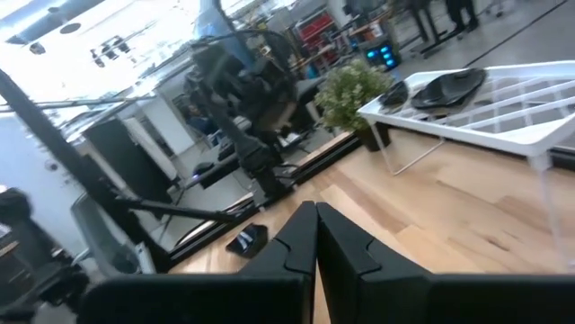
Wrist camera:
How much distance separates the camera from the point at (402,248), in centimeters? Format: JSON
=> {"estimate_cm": 41.0}
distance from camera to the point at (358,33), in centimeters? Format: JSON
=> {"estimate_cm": 443.7}
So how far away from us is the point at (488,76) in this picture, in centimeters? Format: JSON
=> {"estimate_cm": 37.6}
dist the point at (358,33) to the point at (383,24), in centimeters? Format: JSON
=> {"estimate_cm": 42.8}
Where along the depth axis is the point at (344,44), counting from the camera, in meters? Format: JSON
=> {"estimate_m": 4.445}
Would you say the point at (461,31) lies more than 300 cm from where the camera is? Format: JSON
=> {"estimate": true}
